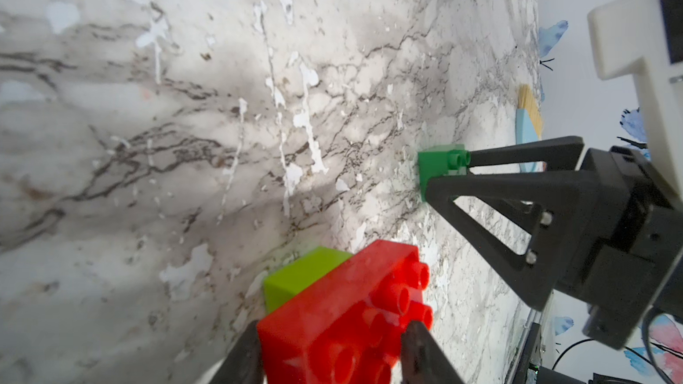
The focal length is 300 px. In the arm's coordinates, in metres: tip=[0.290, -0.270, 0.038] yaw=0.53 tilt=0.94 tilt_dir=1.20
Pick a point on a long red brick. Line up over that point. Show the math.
Long red brick: at (345, 320)
Where the gripper would land: (330, 332)
Error right in the picture ~ -0.011 m (measured in the arm's xy plane; from this camera angle, the point appears right of the landing spot)
Error up in the picture ~ 0.011 m
Picture right, in the arm's axes = (cos(yaw), sin(yaw)) = (cos(0.53), sin(0.53)) = (0.863, 0.506)
Picture up, in the arm's axes = (-sin(yaw), cos(yaw)) = (-0.506, 0.863)
Move = error right * picture right + error up * picture up = -0.011 * (0.863, 0.506) + 0.011 * (-0.506, 0.863) = (-0.015, 0.004) m
New position = tip + move = (0.290, -0.270) + (-0.015, 0.004) = (0.275, -0.266) m
Distance to move = sqrt((-0.015)**2 + 0.004**2) = 0.016 m
Lined up to begin with (within 0.02 m)? 0.016 < 0.02, so yes
